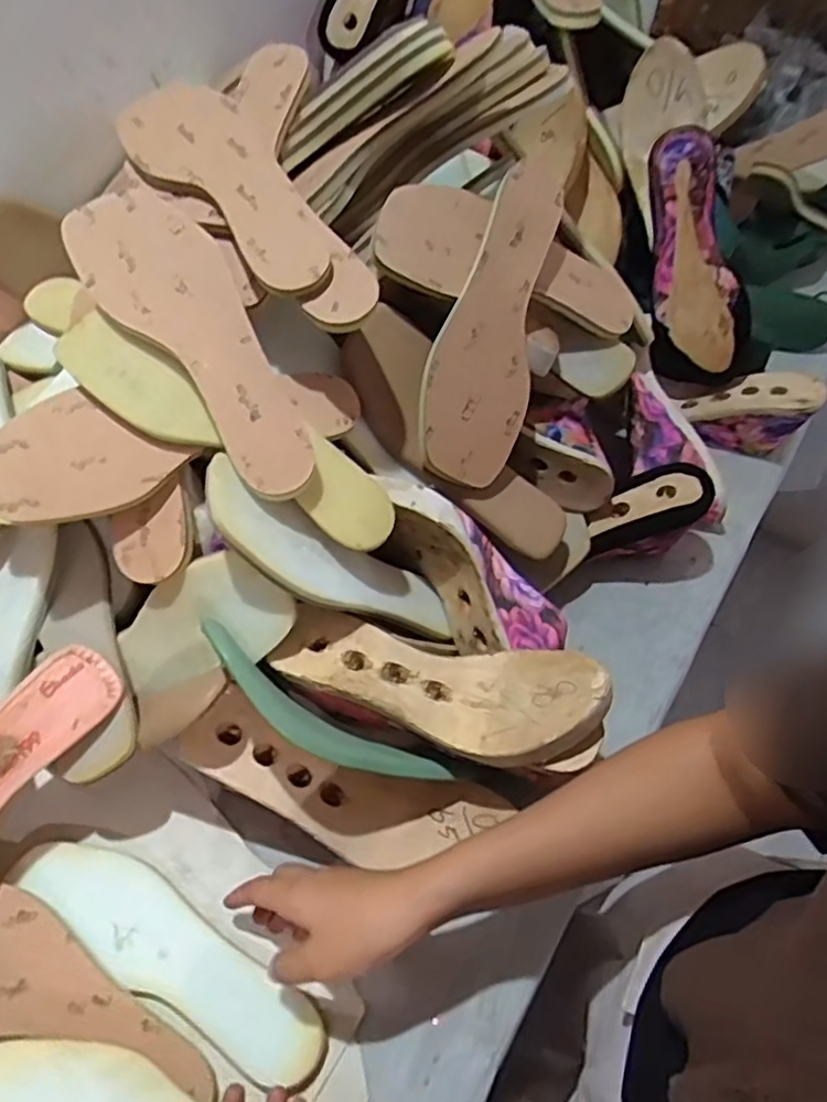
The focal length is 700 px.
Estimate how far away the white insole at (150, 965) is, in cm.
46.7
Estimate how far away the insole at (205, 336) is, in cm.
47.1
